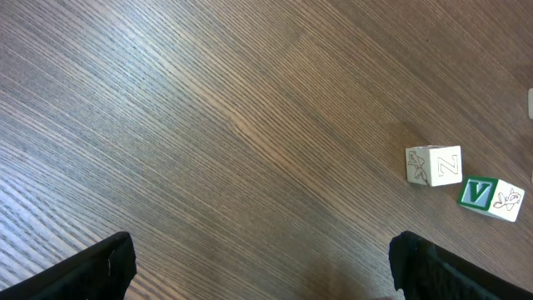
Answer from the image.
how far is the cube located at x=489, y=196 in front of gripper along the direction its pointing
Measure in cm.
11.5 centimeters.

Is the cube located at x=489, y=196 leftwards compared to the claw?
No.

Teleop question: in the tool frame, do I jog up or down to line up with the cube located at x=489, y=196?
Down.

